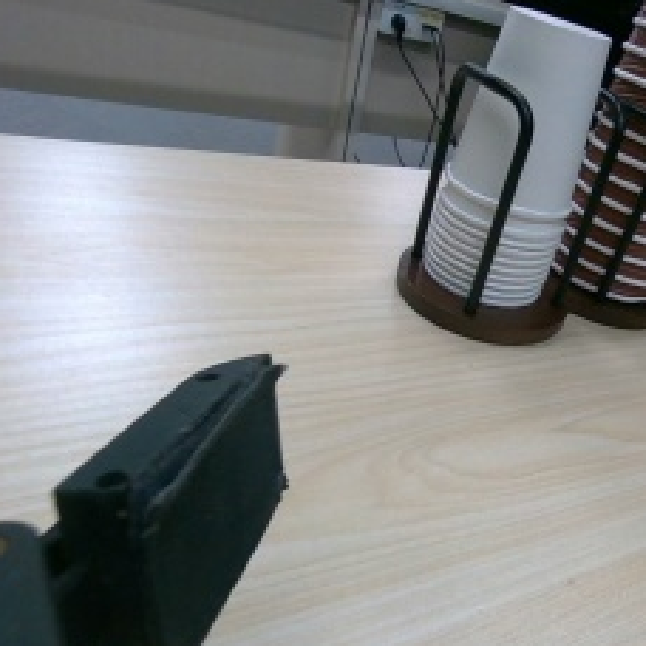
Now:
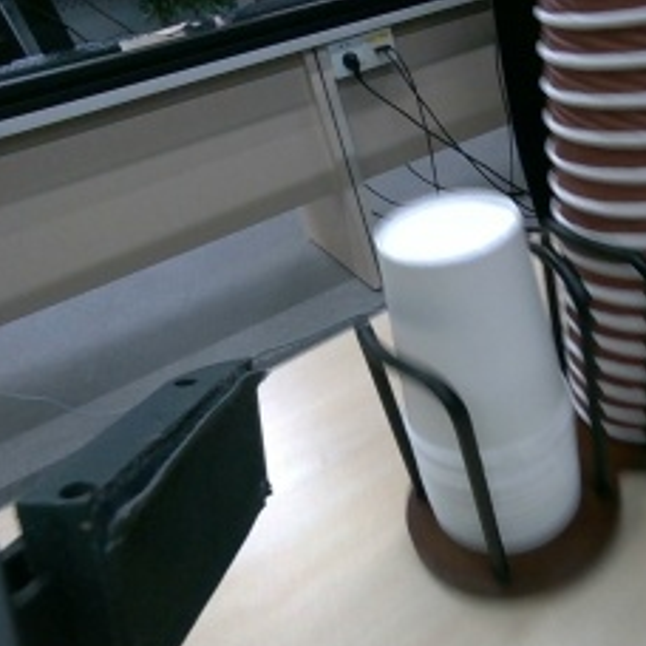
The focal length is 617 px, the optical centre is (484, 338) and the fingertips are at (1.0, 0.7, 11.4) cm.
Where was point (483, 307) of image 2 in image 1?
[566, 71]
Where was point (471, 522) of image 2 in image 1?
[464, 260]
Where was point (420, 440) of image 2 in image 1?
[453, 175]
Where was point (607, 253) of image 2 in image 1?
[643, 116]
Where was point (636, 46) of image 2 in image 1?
out of view
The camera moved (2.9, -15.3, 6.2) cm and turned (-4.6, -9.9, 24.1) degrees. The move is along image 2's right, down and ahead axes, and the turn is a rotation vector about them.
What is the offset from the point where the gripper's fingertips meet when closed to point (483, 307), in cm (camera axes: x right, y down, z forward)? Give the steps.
Match in image 1: (566, 71)
Lens distortion: small
With the camera's turn undone = (566, 71) rotated by (4.6, 9.9, -24.1) degrees = (544, -30)
Shift in y = -30 − 307 = -337 px
Pixels from centre = -30 − 338 = -368 px
Depth = (focal length × move down − pixels from centre × move ahead) / shift = (617 × (-15.3) − (-368) × 6.2) / (-337) = (-9440.1 − (-2281.6)) / (-337) = -7158.5 / (-337) = 21.2 cm
Right of the camera = (x − centre x) × depth / focal length = (483 − 484) × 21.2 / 617 = 0.0 cm
Down from the camera = (y − centre y) × depth / focal length = (307 − 338) × 21.2 / 617 = -1.1 cm
From the fingertips = (right, down, depth) − fingertips = (0.0, -1.1, 21.2) − (1.0, 0.7, 11.4) = (-1.0, -1.8, 9.8) cm
Between the fingers? no
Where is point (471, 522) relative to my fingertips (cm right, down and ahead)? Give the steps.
Match in image 1: (464, 260)
Lens distortion: small
With the camera's turn undone = (464, 260) rotated by (4.6, 9.9, -24.1) degrees = (527, 203)
Shift in y = 203 − 522 = -319 px
Pixels from centre = 203 − 338 = -135 px
Depth = (focal length × move down − pixels from centre × move ahead) / shift = (617 × (-15.3) − (-135) × 6.2) / (-319) = (-9440.1 − (-837)) / (-319) = -8603.1 / (-319) = 27.0 cm
Right of the camera = (x − centre x) × depth / focal length = (471 − 484) × 27.0 / 617 = -0.6 cm
Down from the camera = (y − centre y) × depth / focal length = (522 − 338) × 27.0 / 617 = 8.1 cm
From the fingertips = (right, down, depth) − fingertips = (-0.6, 8.1, 27.0) − (1.0, 0.7, 11.4) = (-1.6, 7.4, 15.6) cm
Between the fingers? no
